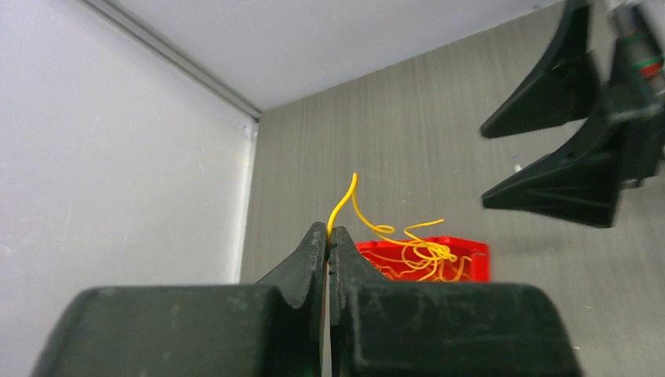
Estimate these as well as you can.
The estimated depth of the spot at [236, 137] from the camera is 82.2 centimetres.
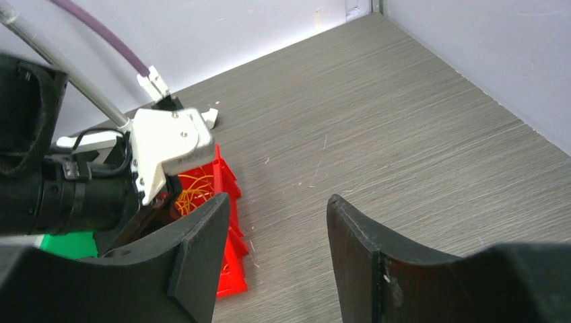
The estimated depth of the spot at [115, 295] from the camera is 5.2 centimetres.
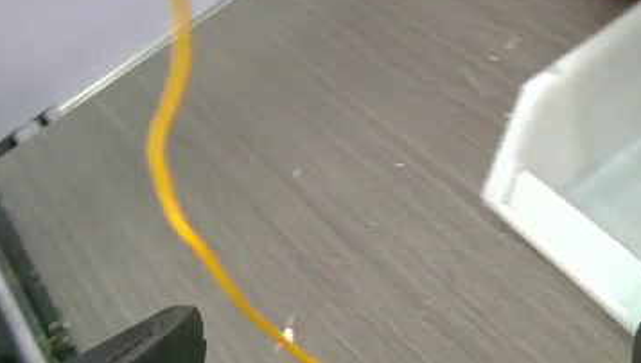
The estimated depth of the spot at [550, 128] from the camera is 38.2 centimetres.
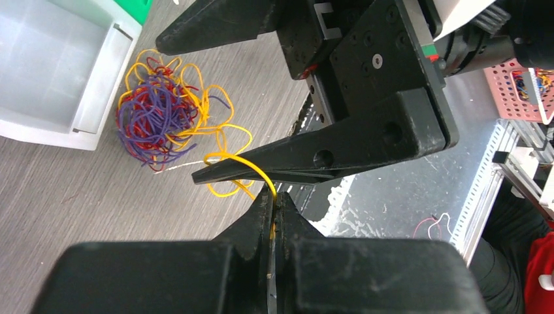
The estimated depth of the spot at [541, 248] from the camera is 86.3 centimetres.
